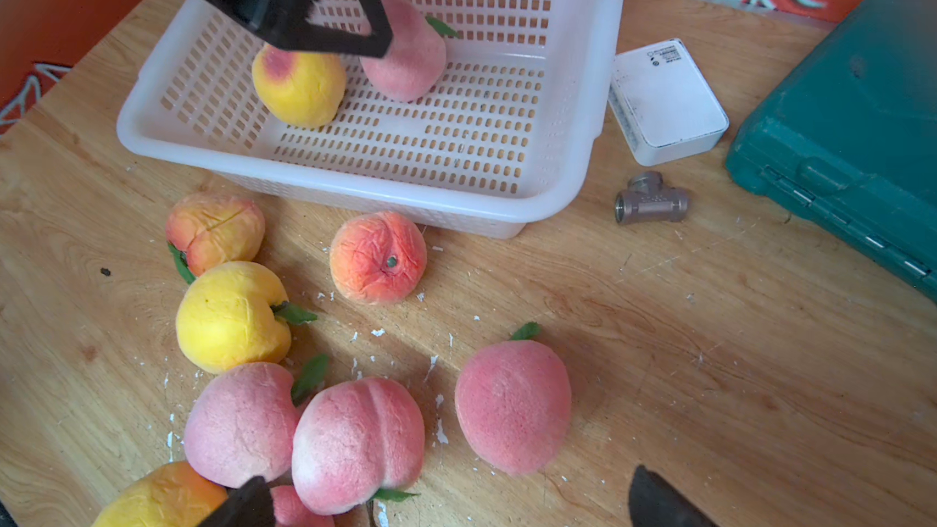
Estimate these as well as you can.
Would an arrow drawn from the gripper pointing away from the metal tee fitting aim to the left or right?
A: right
B: left
B
If something struck the metal tee fitting on its right as seen in the photo, would the metal tee fitting move toward the edge or the middle of the frame?
A: the edge
B: the middle
B
